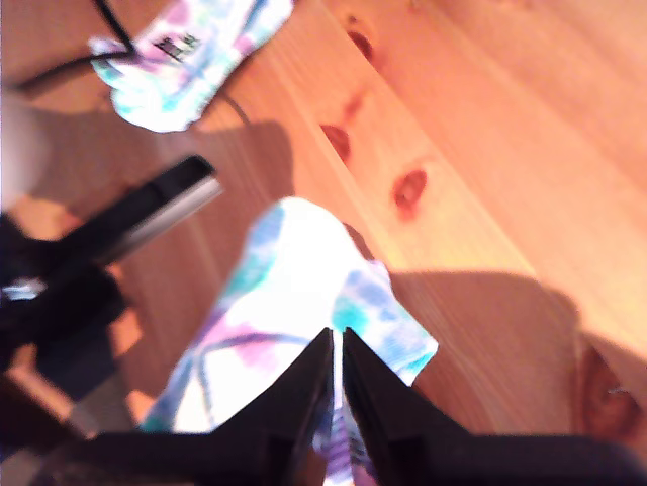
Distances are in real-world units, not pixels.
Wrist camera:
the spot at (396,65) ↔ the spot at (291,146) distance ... 80 mm
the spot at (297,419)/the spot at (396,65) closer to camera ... the spot at (297,419)
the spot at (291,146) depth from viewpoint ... 282 mm
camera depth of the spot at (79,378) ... 137 mm
